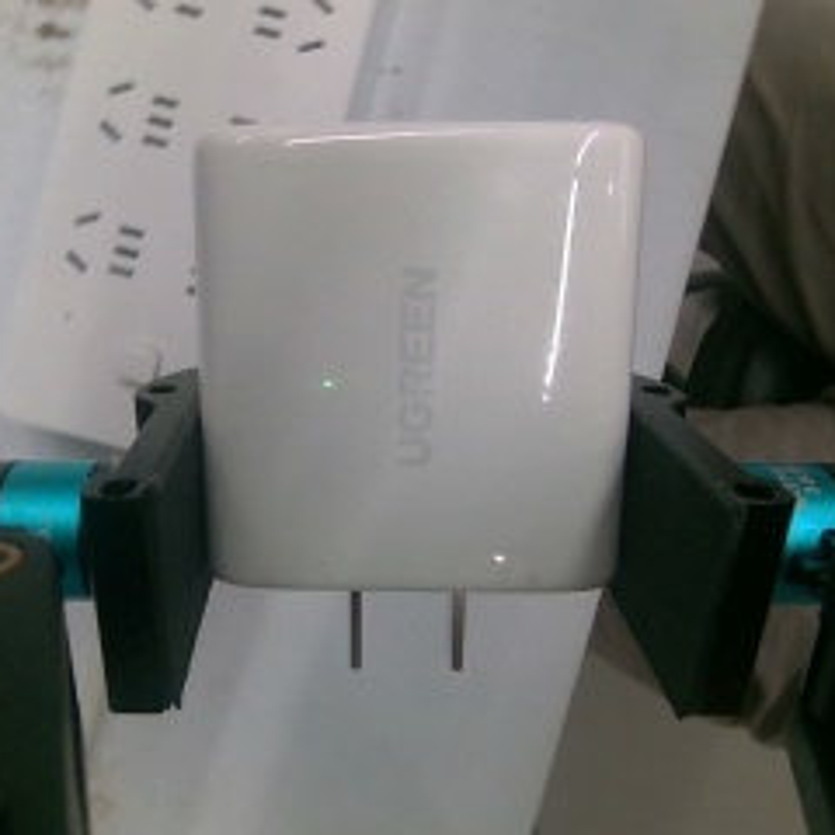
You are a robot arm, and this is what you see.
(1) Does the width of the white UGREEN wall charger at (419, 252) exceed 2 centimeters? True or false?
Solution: True.
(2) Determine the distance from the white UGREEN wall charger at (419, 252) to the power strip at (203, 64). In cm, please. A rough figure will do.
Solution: 18
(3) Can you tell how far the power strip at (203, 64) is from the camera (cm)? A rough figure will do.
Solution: 23
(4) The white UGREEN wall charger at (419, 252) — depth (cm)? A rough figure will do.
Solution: 8
